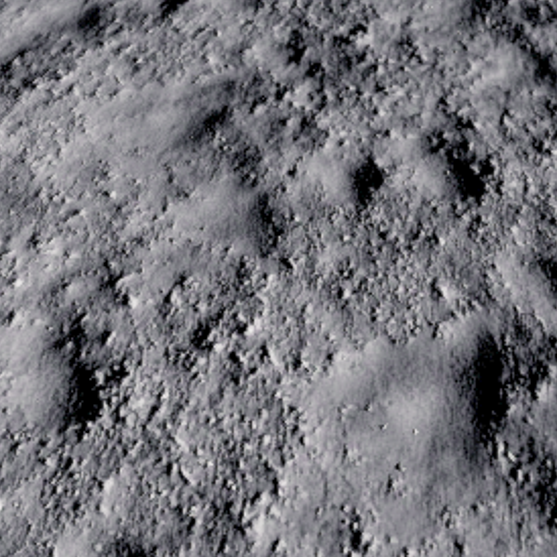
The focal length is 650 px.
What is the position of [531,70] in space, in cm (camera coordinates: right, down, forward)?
(308, -255, 754)

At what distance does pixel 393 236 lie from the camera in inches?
239

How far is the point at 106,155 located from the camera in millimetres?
6744

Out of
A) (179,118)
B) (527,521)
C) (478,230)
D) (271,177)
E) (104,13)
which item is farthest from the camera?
(104,13)

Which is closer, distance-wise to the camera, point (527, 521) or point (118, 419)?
point (527, 521)

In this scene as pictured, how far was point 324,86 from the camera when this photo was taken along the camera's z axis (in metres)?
7.39

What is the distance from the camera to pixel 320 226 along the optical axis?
615cm

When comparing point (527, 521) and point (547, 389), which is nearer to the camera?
point (527, 521)

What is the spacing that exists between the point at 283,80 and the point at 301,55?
54 cm

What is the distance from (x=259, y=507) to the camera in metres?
4.70

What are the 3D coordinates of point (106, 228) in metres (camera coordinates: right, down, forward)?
(-1.61, -0.50, 6.16)

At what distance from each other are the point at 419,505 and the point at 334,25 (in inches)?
234

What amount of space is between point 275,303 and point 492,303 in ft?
6.16

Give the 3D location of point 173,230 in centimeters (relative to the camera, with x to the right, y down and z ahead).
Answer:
(-98, -48, 614)

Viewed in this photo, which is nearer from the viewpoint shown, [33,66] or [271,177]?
[271,177]

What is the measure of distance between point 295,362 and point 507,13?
19.5 ft

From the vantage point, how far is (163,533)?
15.1ft

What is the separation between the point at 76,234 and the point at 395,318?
9.92 ft

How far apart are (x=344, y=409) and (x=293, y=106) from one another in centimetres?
361

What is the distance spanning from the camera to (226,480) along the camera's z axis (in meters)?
4.81

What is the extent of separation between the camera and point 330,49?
25.6 ft

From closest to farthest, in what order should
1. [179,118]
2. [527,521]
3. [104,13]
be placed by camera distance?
[527,521], [179,118], [104,13]

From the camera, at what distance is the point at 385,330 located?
18.0ft
